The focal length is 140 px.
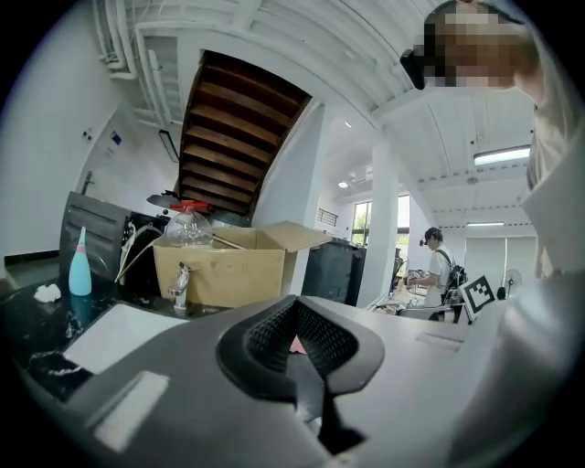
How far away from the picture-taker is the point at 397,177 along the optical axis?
53.45 inches

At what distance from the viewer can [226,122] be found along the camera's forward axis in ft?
4.086

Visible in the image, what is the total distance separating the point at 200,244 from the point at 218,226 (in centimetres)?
83.8

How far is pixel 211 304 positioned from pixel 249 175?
5.884 feet

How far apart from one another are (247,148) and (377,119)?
160.8 centimetres

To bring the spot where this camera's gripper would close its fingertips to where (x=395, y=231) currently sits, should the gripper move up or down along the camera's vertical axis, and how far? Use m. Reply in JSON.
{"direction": "up", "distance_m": 0.054}

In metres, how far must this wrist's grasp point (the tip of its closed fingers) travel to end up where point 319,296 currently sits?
1.090

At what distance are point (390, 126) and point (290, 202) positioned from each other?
172.3 centimetres

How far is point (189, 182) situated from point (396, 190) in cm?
283.0

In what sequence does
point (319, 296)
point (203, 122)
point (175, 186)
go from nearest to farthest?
1. point (319, 296)
2. point (203, 122)
3. point (175, 186)

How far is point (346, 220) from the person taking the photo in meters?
6.299

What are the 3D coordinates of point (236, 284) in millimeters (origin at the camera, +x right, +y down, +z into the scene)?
(-236, 216, 518)

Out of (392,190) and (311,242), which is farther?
(392,190)

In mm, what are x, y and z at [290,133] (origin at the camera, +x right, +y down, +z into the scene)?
(-60, -1454, 1795)

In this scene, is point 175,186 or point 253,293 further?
point 175,186

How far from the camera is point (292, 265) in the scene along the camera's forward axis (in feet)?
3.073

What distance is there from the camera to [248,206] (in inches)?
92.16

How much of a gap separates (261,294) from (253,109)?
5.736ft

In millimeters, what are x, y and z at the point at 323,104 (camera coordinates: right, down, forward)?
(311, -1374, 1159)

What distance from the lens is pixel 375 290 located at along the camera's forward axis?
115.8cm

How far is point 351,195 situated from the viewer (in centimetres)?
624.9

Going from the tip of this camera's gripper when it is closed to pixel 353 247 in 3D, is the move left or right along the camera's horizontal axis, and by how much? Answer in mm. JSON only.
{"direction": "right", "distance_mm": 561}

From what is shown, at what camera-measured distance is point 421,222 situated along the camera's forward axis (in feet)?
14.702

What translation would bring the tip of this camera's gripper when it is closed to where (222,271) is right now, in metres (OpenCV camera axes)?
(-0.287, 0.103, 0.381)

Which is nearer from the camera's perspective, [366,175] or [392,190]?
[392,190]

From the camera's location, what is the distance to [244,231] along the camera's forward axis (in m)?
1.005

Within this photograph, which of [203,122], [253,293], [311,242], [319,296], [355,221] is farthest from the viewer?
[355,221]
